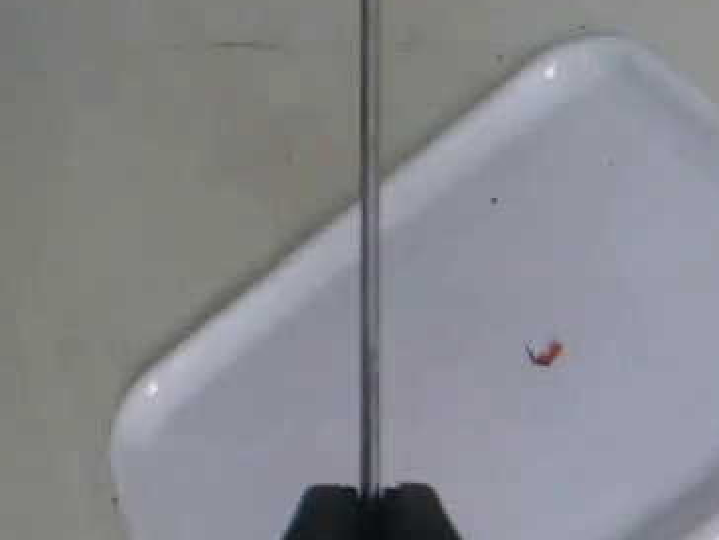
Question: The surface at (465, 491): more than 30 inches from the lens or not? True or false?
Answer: False

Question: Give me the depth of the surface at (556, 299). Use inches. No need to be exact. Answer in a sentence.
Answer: The distance between the camera and the surface at (556, 299) comes out to 13 inches.

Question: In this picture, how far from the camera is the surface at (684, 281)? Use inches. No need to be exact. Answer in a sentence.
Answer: The range from the camera to the surface at (684, 281) is 12 inches.

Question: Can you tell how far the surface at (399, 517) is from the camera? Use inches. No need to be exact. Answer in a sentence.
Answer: The surface at (399, 517) lies at roughly 4 inches from the camera.

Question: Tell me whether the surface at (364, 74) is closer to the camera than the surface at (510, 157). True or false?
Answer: False

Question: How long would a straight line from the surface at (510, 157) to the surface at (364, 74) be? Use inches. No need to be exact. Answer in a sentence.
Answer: The Euclidean distance from the surface at (510, 157) to the surface at (364, 74) measures 4 inches.

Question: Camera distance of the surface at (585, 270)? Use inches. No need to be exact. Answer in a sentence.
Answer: The camera is separated from the surface at (585, 270) by 13 inches.

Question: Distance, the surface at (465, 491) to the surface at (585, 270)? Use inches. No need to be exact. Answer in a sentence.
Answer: distance from the surface at (465, 491) to the surface at (585, 270) is roughly 3 inches

